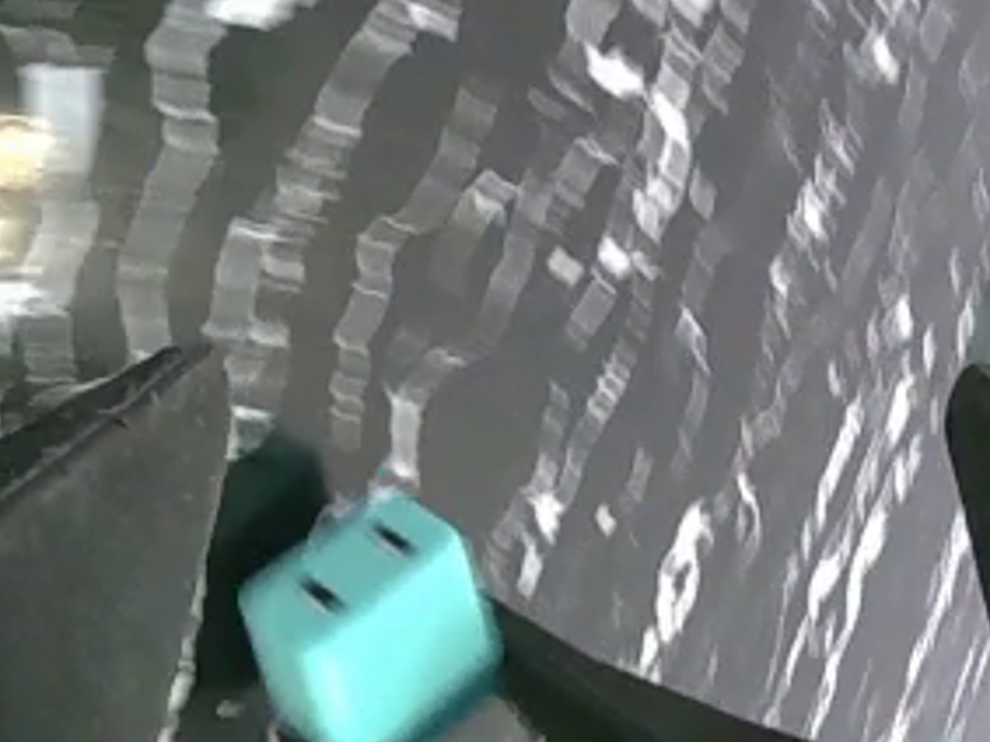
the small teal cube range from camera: 10.0 inches
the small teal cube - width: 1.8 inches
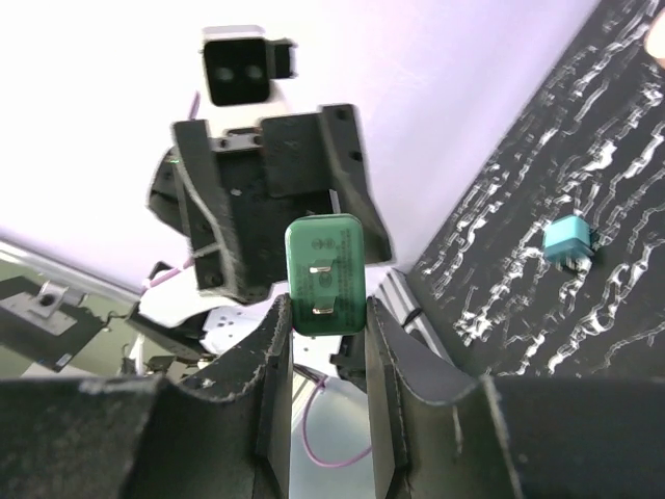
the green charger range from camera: 5.3 inches
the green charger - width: 1.0 inches
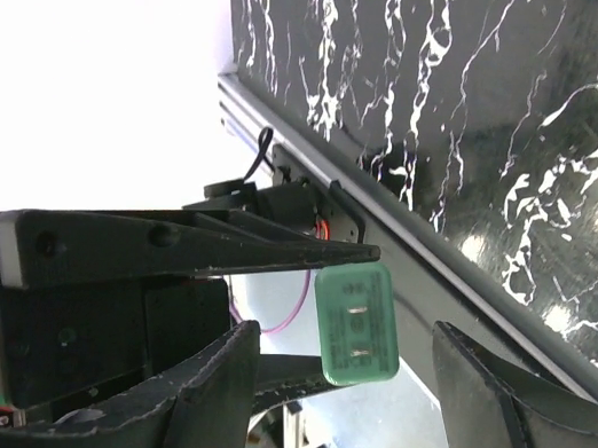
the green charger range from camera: 6.0 inches
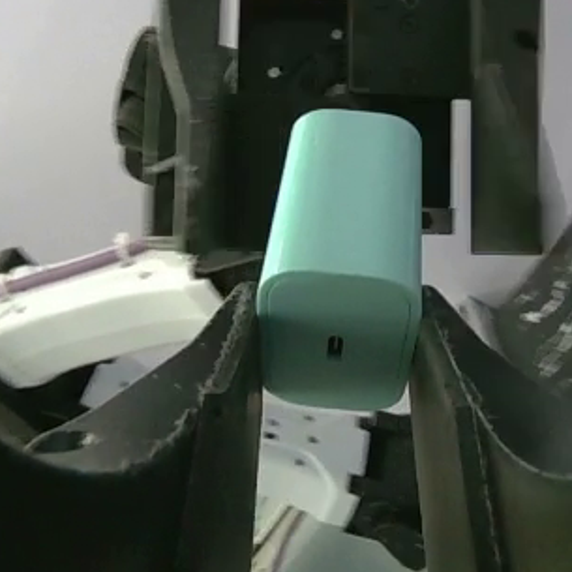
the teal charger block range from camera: 4.7 inches
